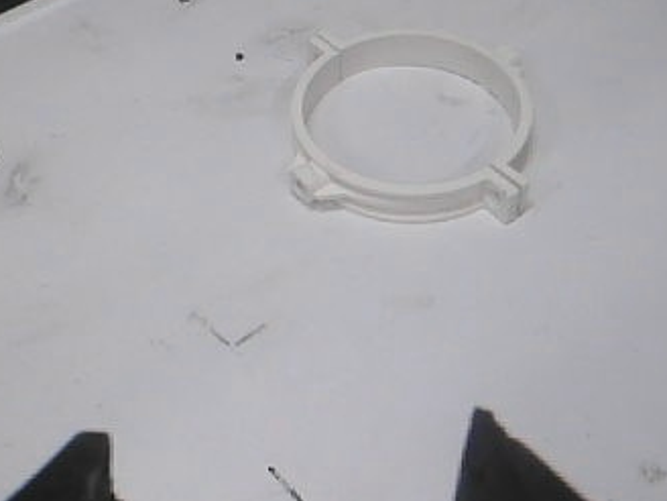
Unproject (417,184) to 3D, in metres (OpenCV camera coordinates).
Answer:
(0.041, -0.032, 0.493)

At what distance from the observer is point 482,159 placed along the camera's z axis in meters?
0.50

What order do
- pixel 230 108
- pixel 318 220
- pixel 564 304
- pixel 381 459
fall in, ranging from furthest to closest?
pixel 230 108 → pixel 318 220 → pixel 564 304 → pixel 381 459

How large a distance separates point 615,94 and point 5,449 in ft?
1.15

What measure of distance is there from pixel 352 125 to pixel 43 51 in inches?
7.20

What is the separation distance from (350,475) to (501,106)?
22.9 centimetres

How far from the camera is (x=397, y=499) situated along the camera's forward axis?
1.260ft

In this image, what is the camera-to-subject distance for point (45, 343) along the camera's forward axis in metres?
0.43

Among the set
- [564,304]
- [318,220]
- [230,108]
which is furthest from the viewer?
[230,108]

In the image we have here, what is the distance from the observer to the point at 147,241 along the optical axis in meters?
0.47

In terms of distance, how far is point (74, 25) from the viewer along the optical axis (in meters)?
0.57

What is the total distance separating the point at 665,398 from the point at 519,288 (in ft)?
0.26

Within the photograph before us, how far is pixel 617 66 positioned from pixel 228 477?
1.024ft

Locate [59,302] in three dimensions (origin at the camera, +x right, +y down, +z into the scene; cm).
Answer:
(-12.4, 2.3, 44.7)

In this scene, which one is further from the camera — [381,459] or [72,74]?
[72,74]

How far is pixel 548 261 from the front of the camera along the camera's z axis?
460mm

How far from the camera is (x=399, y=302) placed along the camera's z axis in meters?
0.45

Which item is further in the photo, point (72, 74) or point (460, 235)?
point (72, 74)

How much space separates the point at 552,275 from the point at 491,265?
0.090 feet

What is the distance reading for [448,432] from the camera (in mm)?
403

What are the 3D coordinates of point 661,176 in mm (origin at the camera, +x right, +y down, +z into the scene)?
(159, -36, 494)

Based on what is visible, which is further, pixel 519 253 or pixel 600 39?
pixel 600 39

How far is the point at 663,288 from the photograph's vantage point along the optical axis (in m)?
0.45
